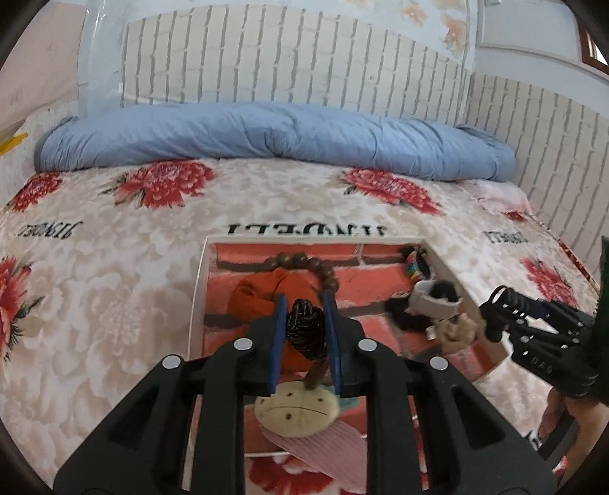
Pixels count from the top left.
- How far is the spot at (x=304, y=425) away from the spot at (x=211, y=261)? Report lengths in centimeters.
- 22.2 centimeters
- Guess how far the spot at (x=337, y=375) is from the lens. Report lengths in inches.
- 2.6 inches
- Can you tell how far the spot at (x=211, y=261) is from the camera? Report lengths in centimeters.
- 27.8 centimeters
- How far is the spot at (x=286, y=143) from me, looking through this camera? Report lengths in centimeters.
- 60.7 centimeters
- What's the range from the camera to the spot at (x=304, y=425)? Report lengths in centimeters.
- 11.0 centimeters
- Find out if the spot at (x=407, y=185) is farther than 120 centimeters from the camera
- no
